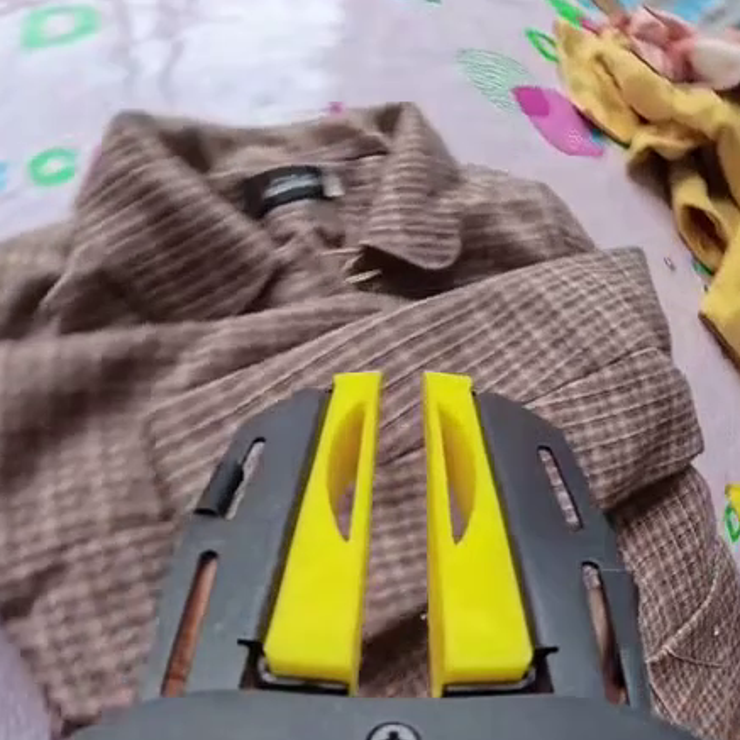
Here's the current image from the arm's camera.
**Is the surface at <646, 505> out past 38 cm from the camera? (Y/N)**
N

**Please compute the straight-line distance between the surface at <195, 452> and the surface at <117, 698>. I need it in cm.**
Approximately 11.2 cm

**How much distance separates the camera from the surface at <202, 265> in cm?**
Approximately 24.2 cm

**Please determine whether the surface at <549, 356> is closer to the camera than the surface at <654, 258>. (Y/N)**
Y

**depth of the surface at <266, 334> relative to the surface at <117, 698>, how much more
I need it in cm.**
Approximately 9.9 cm

**Can you tell how far the surface at <195, 452> is from the camera in cm?**
Approximately 20.7 cm

